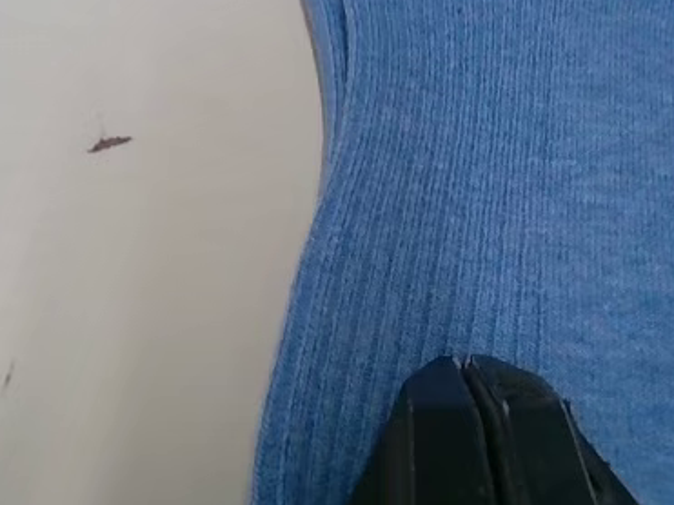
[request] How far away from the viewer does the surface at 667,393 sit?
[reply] ~8.9 centimetres.
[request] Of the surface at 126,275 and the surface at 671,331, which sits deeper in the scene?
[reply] The surface at 126,275.
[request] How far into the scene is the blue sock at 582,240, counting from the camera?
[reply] ~10.4 centimetres.
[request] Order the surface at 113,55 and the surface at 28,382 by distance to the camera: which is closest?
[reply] The surface at 28,382.
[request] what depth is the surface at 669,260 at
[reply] ~10.1 centimetres.
